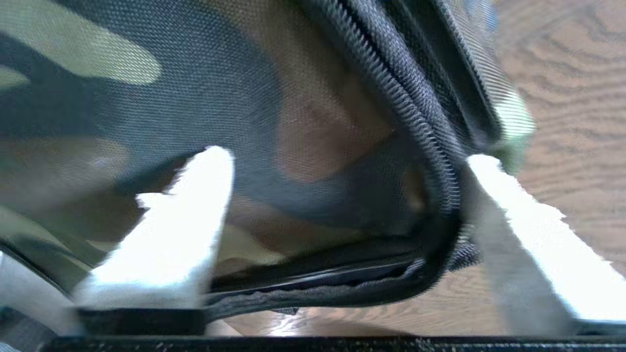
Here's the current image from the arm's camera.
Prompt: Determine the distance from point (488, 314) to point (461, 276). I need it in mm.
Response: 67

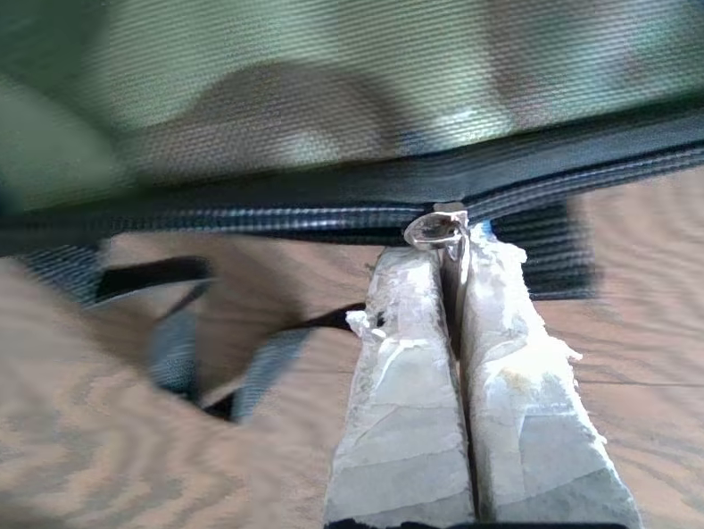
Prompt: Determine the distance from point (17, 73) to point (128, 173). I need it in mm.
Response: 84

